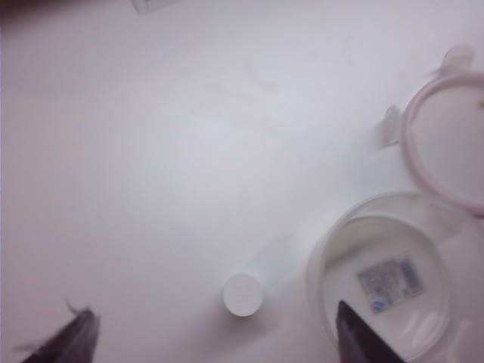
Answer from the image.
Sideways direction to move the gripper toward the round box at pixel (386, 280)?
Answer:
Right
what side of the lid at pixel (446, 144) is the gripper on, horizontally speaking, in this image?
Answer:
Left
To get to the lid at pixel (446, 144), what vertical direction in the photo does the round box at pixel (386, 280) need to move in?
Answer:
Up
